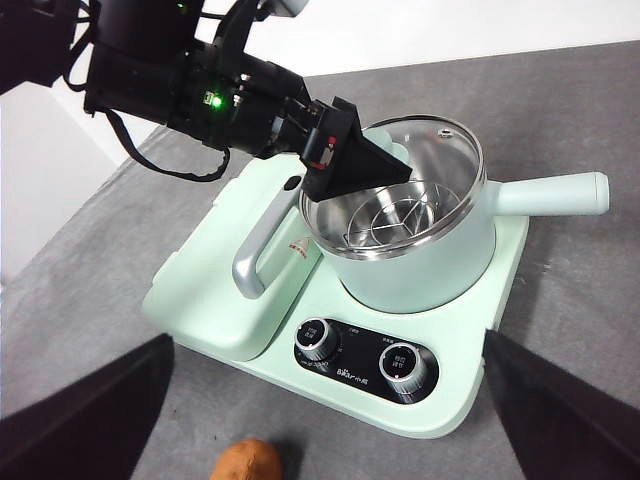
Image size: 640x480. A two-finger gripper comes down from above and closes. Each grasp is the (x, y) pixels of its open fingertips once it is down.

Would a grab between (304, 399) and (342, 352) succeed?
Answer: No

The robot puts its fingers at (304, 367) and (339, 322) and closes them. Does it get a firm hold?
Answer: Yes

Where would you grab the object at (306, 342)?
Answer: [[300, 370], [342, 318]]

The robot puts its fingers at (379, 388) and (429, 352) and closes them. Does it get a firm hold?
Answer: Yes

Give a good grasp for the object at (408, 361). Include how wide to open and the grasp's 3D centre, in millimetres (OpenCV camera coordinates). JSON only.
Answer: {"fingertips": [[361, 370], [451, 370]], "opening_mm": 71, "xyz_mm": [60, 103, 353]}

